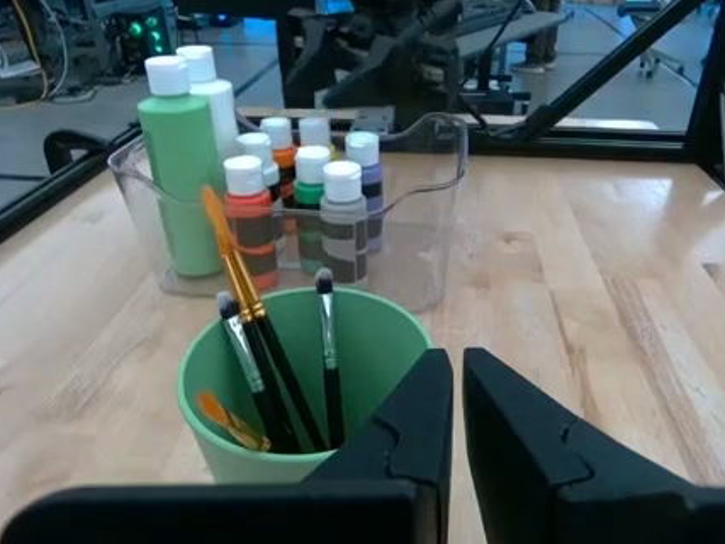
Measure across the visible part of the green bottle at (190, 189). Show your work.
Actual size ≈ 16.2 cm
Edges: (162, 56), (209, 274)
Size in pixels = √((209 − 162)² + (274 − 56)²) = 223 px
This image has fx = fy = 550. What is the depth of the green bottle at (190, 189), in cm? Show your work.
Distance = focal length × actual size ÷ size in pixels = 550 × 16.2 ÷ 223 = 40.0 cm
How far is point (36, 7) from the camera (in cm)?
394.2
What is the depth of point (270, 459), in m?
0.153
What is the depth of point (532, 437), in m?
0.069
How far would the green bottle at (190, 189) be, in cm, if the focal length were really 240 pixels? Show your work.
Distance = focal length × actual size ÷ size in pixels = 240 × 16.2 ÷ 223 = 17.4 cm
